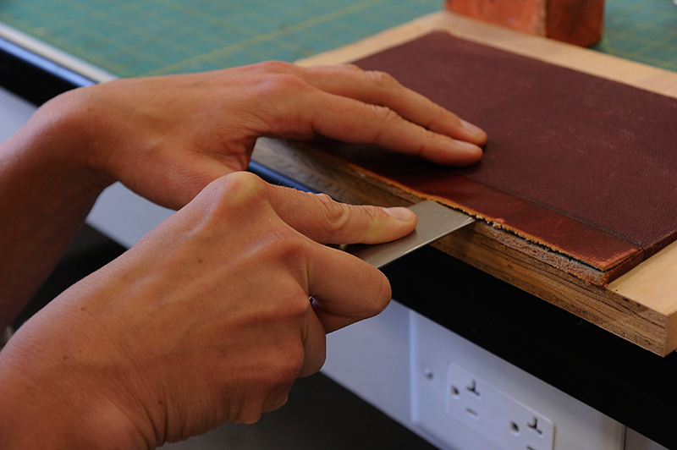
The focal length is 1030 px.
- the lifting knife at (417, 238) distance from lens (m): 0.401
